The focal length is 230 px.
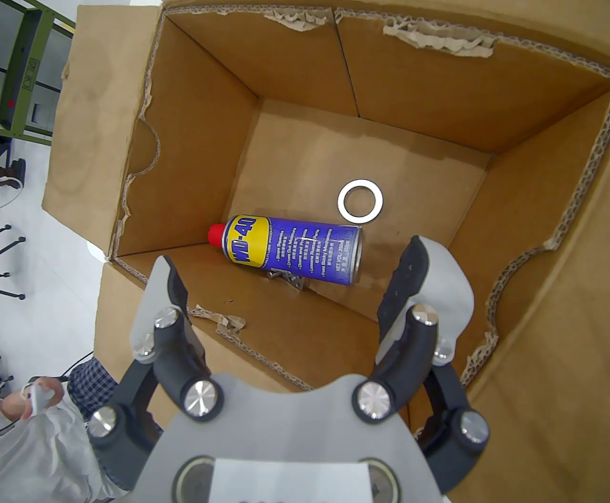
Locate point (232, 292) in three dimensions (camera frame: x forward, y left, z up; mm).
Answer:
(234, 65, -51)

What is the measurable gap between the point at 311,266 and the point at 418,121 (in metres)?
0.175

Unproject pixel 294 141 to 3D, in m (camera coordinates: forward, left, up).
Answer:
(0.294, 0.002, 0.131)

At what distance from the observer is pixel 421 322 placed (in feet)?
0.223

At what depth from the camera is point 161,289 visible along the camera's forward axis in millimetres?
93

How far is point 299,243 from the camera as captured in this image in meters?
0.237

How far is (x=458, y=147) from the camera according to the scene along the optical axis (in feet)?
0.741

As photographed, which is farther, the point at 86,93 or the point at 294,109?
the point at 294,109

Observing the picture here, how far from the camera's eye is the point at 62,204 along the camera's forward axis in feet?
0.748

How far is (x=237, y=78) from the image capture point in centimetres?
25.9

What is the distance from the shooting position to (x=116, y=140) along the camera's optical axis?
197 mm

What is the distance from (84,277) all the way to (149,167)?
6.278 feet

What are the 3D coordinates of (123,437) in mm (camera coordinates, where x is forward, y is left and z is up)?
(57, 46, -53)

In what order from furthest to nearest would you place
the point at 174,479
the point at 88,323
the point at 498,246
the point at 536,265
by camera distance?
1. the point at 88,323
2. the point at 498,246
3. the point at 536,265
4. the point at 174,479

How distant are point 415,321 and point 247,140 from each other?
1.028 ft

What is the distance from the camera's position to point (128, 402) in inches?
2.65

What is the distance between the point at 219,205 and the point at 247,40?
0.198m

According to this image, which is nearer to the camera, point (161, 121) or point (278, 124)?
point (161, 121)

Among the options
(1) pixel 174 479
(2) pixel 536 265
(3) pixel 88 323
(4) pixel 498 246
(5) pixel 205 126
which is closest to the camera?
(1) pixel 174 479

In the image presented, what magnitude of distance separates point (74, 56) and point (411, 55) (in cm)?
30.3

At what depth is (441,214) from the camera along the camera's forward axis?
0.787 ft

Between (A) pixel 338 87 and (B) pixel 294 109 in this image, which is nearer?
(A) pixel 338 87

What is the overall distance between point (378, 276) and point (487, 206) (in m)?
0.131
